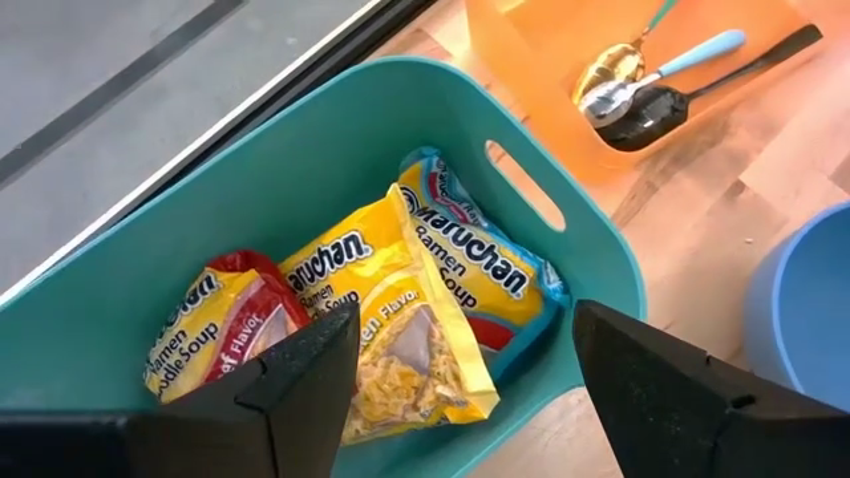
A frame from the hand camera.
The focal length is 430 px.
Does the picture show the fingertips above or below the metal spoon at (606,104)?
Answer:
below
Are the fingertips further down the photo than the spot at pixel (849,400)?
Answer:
no
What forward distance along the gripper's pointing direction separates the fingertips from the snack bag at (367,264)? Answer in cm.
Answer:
10.2 centimeters
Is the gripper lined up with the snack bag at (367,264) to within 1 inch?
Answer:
no
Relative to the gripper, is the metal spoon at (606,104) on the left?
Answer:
no
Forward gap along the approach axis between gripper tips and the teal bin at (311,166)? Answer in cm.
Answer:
14.0 centimeters
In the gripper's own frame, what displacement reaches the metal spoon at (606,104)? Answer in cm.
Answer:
12.0 centimeters right / 4.4 centimeters up / 23.5 centimeters forward
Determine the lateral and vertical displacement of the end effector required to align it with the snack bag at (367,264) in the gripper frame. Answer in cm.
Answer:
4.1 centimeters left / 2.9 centimeters down
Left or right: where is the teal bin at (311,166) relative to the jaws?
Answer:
left
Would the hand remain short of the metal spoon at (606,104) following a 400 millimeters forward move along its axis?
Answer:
no
